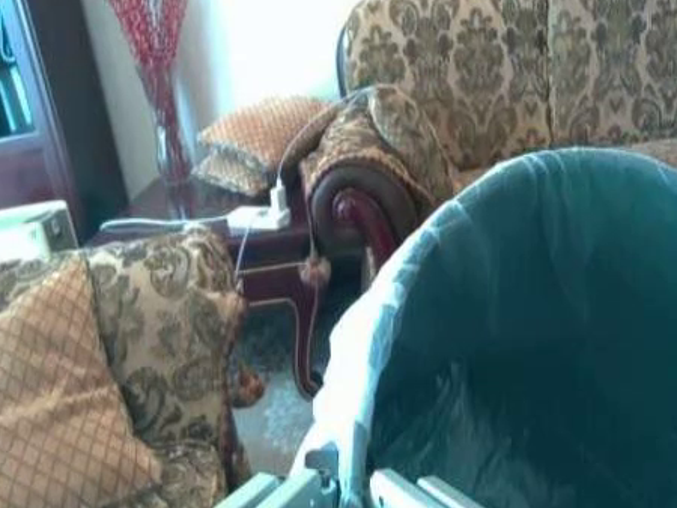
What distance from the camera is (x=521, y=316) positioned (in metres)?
0.229

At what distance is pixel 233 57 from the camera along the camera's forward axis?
2214mm

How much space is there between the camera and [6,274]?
103.4 cm

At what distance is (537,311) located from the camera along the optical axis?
230 mm

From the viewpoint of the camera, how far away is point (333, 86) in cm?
222.1

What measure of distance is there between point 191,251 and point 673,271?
920 mm

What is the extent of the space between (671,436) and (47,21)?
2.259m

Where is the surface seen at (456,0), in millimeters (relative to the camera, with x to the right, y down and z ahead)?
(428, -693, 1857)

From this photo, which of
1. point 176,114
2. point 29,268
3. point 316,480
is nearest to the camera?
point 316,480

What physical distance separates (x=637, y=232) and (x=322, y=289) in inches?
53.14

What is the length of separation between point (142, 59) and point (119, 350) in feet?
4.534

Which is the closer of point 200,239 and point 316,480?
point 316,480

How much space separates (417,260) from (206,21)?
222.4 centimetres

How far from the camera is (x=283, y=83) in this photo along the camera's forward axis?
7.319 feet

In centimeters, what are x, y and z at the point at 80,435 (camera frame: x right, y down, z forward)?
(-44.0, 23.1, 79.0)

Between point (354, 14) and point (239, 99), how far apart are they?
25.11 inches

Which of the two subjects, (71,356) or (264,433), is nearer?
(71,356)

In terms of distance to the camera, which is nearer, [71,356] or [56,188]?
[71,356]

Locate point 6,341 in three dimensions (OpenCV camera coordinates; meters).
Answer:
(-0.610, 0.120, 0.852)

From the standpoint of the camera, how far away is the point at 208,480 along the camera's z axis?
0.835 metres

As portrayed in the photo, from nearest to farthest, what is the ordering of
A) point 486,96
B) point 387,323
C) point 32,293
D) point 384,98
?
point 387,323, point 32,293, point 384,98, point 486,96

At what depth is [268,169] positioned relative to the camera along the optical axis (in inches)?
67.34

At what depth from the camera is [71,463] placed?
0.756 m
